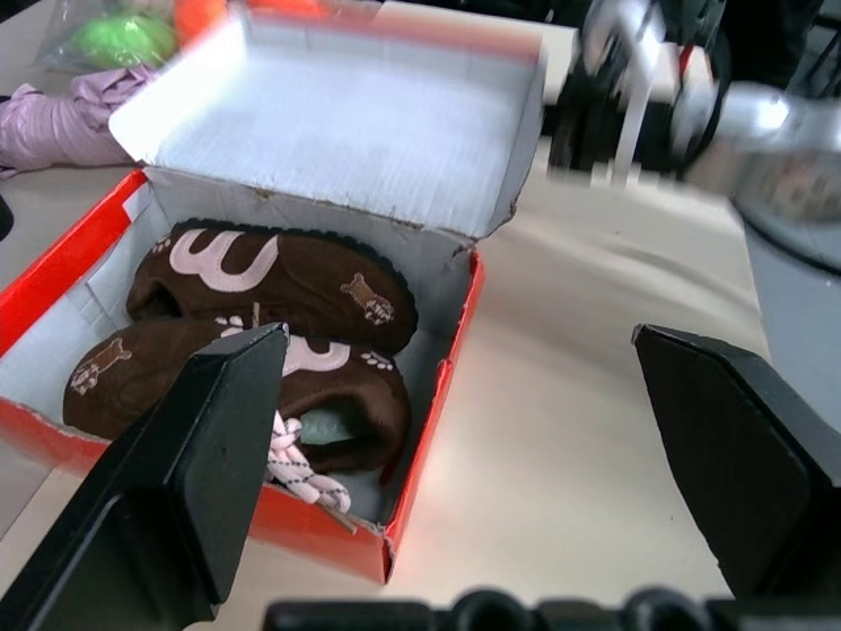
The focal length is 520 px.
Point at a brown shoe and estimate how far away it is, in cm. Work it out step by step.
Position in the image: (319, 283)
Opposite edges: (141, 265), (413, 300)
Span in pixels = sqrt((413 - 141)^2 + (300 - 265)^2) = 274 px
Actual span ≈ 13.5 cm
Depth = focal length * actual span / span in pixels = 520 * 13.5 / 274 = 25.6 cm
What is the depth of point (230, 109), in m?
0.287
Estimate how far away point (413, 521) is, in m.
0.243
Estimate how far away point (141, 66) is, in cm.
34.9
